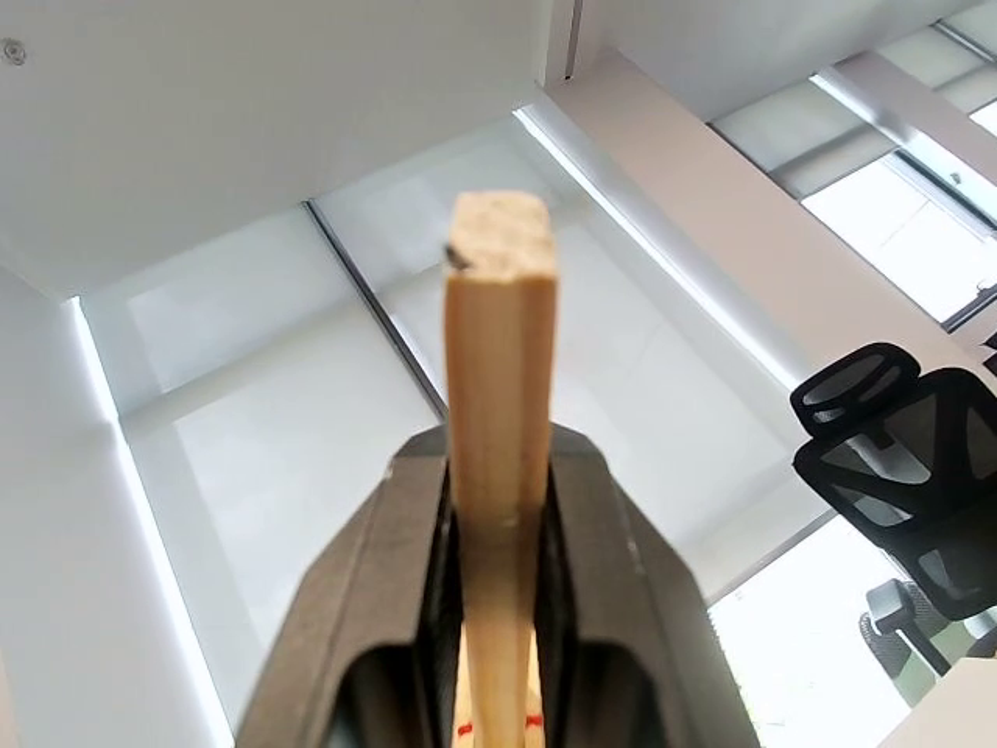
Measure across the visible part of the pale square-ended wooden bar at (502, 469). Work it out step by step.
True size: about 1.4 cm
Endpoints: (449, 469), (547, 469)
Size in the image = 547 - 449 = 98 px
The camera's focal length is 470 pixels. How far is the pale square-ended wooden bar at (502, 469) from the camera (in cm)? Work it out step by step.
Depth = focal length * true size / size in the image = 470 * 1.4 / 98 = 6.7 cm
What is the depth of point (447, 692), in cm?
6.7
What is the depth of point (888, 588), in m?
1.07
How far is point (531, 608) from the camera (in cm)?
7.9
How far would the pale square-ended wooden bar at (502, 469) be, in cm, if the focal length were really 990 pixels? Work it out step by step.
Depth = focal length * true size / size in the image = 990 * 1.4 / 98 = 14.1 cm
